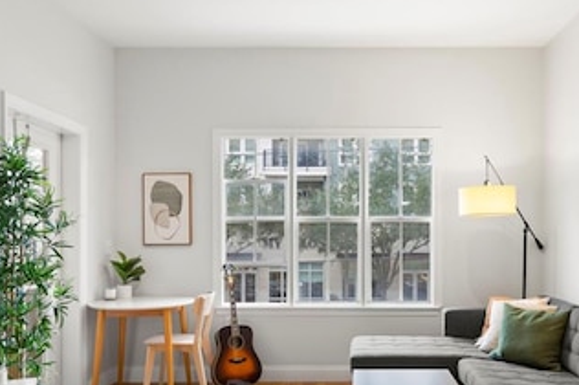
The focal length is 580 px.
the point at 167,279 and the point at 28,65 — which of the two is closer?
the point at 28,65

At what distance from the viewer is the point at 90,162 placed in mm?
4752

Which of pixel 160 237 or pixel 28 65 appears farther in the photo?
pixel 160 237

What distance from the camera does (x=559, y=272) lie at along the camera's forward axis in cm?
436

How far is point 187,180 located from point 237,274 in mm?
904

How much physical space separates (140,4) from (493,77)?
2813 mm

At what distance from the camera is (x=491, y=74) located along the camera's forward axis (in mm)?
4886

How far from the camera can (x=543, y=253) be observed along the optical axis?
4.69 meters

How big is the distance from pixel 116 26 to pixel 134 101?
26.8 inches

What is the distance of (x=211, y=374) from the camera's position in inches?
191

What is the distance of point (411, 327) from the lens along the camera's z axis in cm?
478

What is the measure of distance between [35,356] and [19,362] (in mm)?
95

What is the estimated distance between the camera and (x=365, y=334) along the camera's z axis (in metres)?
4.82

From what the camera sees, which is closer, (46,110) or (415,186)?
(46,110)

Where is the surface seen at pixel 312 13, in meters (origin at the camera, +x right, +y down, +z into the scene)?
(0.19, -1.24, 4.30)

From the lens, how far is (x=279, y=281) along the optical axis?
5.05 metres

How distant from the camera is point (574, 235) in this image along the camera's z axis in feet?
13.4

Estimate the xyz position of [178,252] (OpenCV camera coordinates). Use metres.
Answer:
(-0.93, 0.53, 5.11)

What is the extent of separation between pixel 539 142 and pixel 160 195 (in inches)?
129

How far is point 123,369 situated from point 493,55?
4081 mm

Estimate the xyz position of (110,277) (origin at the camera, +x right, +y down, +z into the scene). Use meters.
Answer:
(-1.47, 0.74, 5.01)
